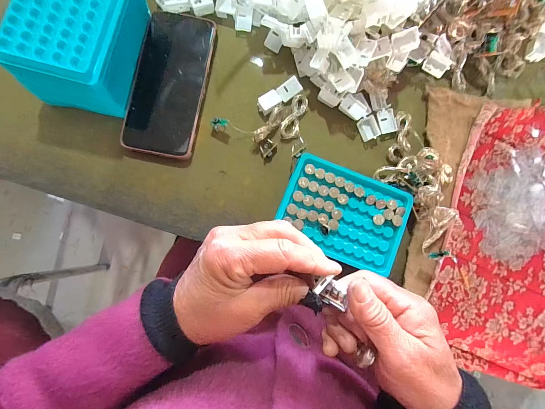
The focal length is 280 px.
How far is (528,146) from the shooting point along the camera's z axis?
13.16 inches

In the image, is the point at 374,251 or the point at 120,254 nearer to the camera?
the point at 374,251

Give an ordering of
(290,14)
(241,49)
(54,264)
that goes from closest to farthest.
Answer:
(290,14) → (241,49) → (54,264)

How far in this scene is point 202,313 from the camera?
192 millimetres

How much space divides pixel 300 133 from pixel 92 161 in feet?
0.777

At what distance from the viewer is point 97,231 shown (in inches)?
38.77

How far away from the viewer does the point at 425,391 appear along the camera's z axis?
188 millimetres

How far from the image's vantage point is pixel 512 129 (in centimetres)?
33.4

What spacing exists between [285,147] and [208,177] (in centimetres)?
9.5

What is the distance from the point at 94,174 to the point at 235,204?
0.159 m

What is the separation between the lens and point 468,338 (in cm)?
31.7

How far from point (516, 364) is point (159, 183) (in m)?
0.456

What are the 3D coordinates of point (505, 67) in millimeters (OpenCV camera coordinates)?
(290, -170, 351)

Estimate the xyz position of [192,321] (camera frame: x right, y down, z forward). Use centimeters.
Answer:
(-5.5, 8.0, 19.4)

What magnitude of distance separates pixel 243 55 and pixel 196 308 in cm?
29.0

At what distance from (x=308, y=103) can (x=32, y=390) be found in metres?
0.355

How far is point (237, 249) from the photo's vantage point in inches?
7.51

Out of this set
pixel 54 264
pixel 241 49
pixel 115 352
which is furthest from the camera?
pixel 54 264

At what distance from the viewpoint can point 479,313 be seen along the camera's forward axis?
311 mm

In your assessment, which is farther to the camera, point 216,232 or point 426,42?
point 426,42

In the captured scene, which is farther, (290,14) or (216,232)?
(290,14)

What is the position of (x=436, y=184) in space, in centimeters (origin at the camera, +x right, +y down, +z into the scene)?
(18.2, -2.2, 31.4)

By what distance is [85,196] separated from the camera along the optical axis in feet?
1.029
